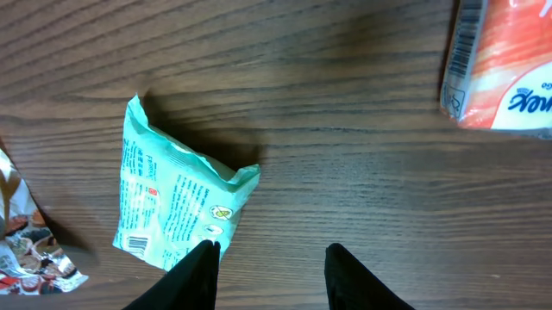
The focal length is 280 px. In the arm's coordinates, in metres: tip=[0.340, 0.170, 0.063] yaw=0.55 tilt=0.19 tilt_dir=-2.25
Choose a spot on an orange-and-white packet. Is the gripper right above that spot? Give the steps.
Orange-and-white packet: at (505, 70)
Spot straight below the gripper: (297, 158)
Gap right in the image ≈ 0.071 m
Gap up in the image ≈ 0.056 m
Image right, in the arm's axes = (cos(yaw), sin(yaw)) = (cos(0.55), sin(0.55)) = (0.853, 0.523)
Image up, in the arm's axes = (-sin(yaw), cos(yaw)) = (-0.523, 0.853)
Move = gap right × image right + gap up × image up = 0.071 × (0.853, 0.523) + 0.056 × (-0.523, 0.853) = (0.031, 0.085) m
Target = tip + move = (0.340, 0.170) + (0.031, 0.085) = (0.371, 0.255) m
Distance to move = √(0.031² + 0.085²) = 0.090 m
Lined up (within 0.02 m)? 0.090 ≥ 0.02, so no
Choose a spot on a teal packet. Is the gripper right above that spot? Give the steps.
Teal packet: at (177, 202)
Spot straight below the gripper: (297, 158)
Gap right in the image ≈ -0.061 m
Gap up in the image ≈ -0.020 m
Image right, in the arm's axes = (cos(yaw), sin(yaw)) = (cos(0.55), sin(0.55)) = (0.853, 0.523)
Image up, in the arm's axes = (-sin(yaw), cos(yaw)) = (-0.523, 0.853)
Move = gap right × image right + gap up × image up = -0.061 × (0.853, 0.523) + (-0.020) × (-0.523, 0.853) = (-0.042, -0.049) m
Target = tip + move = (0.340, 0.170) + (-0.042, -0.049) = (0.298, 0.121) m
Distance to move = √((-0.042)² + (-0.049)²) = 0.065 m
Lined up (within 0.02 m)? 0.065 ≥ 0.02, so no
